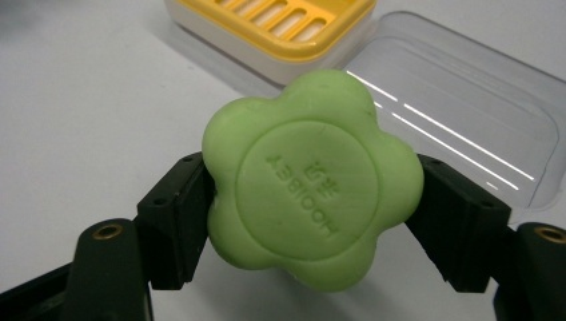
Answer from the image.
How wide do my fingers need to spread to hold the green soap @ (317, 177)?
Maybe 5.4 centimetres.
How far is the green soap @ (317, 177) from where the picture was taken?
The green soap @ (317, 177) sits about 7.3 centimetres away.
